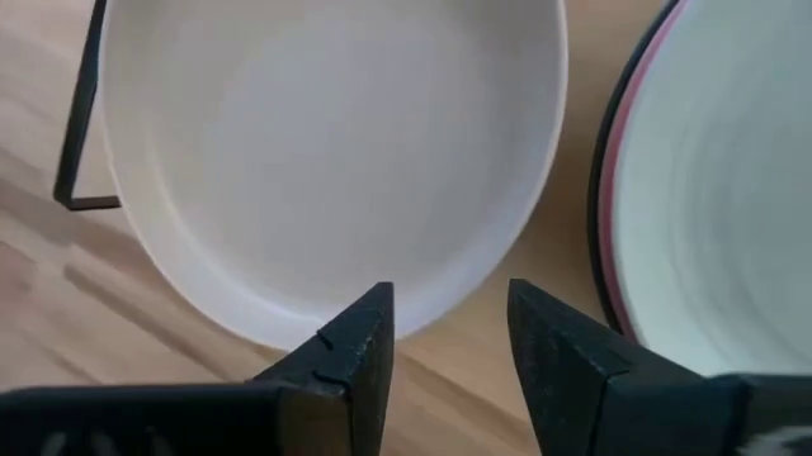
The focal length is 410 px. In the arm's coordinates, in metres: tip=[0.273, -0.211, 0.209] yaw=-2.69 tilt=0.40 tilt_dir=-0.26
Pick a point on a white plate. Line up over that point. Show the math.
White plate: at (272, 90)
Where the gripper would land: (516, 226)
Error right in the picture ≈ -0.091 m
Error up in the picture ≈ 0.071 m
Picture right, in the arm's axes = (cos(yaw), sin(yaw)) = (cos(-2.69), sin(-2.69)) = (-0.900, -0.436)
Picture up, in the arm's axes = (-sin(yaw), cos(yaw)) = (0.436, -0.900)
Move = error right × picture right + error up × picture up = -0.091 × (-0.900, -0.436) + 0.071 × (0.436, -0.900) = (0.113, -0.024) m
Target = tip + move = (0.273, -0.211) + (0.113, -0.024) = (0.386, -0.235) m
Distance to move = √(0.113² + (-0.024)²) = 0.116 m
Lined up to begin with (within 0.02 m)? 0.116 ≥ 0.02, so no
